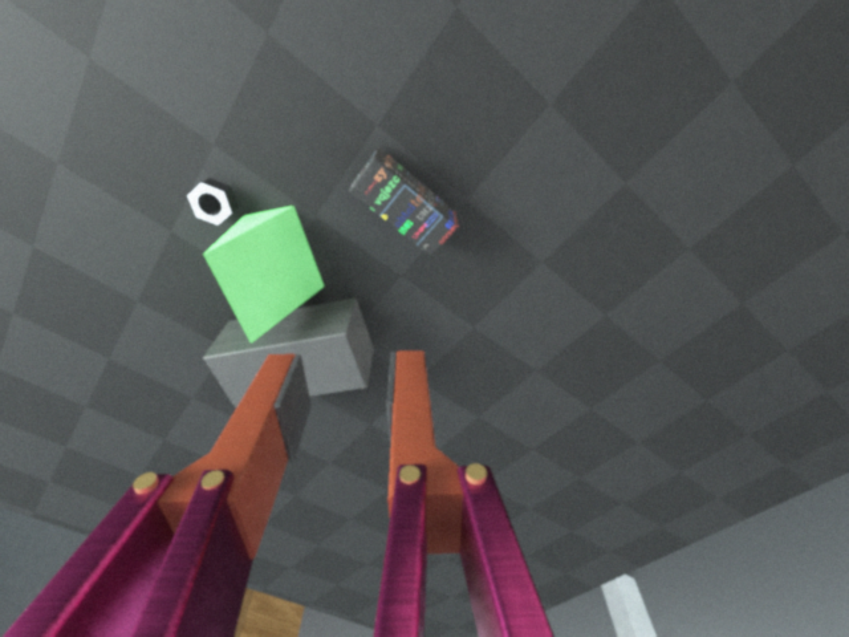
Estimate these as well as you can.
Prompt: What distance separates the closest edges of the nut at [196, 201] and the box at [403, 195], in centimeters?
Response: about 6.6 cm

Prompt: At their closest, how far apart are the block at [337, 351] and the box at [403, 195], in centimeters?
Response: about 5.9 cm

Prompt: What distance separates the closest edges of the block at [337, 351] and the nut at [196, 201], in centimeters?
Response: about 6.3 cm

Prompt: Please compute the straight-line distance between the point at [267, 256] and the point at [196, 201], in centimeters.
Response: about 4.6 cm

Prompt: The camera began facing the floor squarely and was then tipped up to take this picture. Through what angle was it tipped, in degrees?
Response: about 33°

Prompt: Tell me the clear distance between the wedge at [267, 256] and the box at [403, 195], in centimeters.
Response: about 3.8 cm

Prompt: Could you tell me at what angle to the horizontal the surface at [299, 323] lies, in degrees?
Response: about 90°

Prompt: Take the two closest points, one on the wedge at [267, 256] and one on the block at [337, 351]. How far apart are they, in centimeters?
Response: about 1.1 cm

